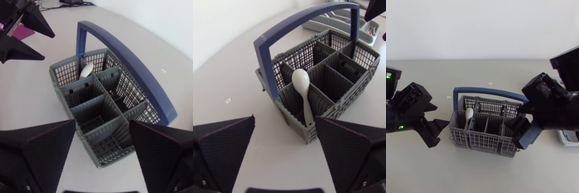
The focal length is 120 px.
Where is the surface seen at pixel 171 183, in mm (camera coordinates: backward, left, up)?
(-41, -37, -46)

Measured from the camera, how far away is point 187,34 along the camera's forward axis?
17.76 inches

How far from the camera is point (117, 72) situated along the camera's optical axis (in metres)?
0.278

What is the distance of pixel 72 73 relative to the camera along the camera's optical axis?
292mm

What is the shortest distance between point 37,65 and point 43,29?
0.711 ft

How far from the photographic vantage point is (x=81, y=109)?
0.729 feet

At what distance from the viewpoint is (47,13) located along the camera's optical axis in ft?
2.282

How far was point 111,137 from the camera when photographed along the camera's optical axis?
0.279 m

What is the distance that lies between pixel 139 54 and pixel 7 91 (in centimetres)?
52.9

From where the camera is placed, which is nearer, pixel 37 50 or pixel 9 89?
pixel 9 89

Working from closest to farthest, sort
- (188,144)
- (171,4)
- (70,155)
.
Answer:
(188,144) < (70,155) < (171,4)

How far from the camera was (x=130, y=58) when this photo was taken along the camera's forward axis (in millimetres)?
121

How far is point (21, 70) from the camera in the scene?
385 millimetres

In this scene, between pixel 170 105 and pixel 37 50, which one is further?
pixel 37 50

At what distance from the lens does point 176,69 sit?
45.3cm

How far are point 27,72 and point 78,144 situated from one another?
0.307 metres

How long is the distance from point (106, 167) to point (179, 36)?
27.73 inches

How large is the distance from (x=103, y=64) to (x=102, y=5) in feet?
2.563

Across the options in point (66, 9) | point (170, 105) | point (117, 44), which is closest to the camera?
point (170, 105)

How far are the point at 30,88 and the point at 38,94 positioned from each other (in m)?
0.042

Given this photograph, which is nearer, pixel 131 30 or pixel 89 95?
pixel 89 95

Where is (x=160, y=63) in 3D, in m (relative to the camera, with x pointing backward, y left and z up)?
(-0.461, -0.276, 0.143)

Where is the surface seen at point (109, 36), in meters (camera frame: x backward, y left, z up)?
(-0.141, -0.016, 0.077)
